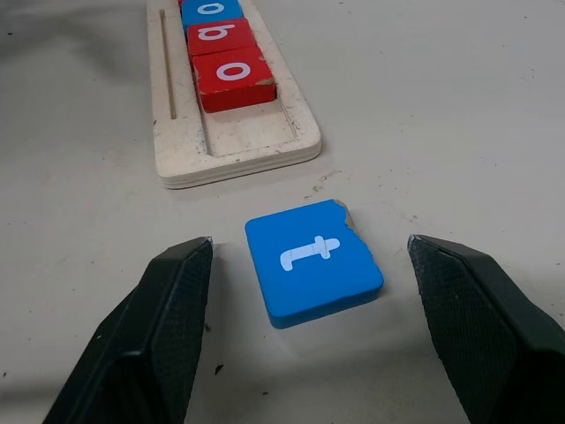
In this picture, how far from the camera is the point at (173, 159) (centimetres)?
That's 12 centimetres.

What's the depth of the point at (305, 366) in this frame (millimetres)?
I'd estimate 85 millimetres.

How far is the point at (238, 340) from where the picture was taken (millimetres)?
Somewhere near 89 millimetres.

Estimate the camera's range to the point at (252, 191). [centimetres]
It's 12 centimetres away.

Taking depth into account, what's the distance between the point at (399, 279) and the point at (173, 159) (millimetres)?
Around 82 millimetres.

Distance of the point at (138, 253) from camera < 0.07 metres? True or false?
false

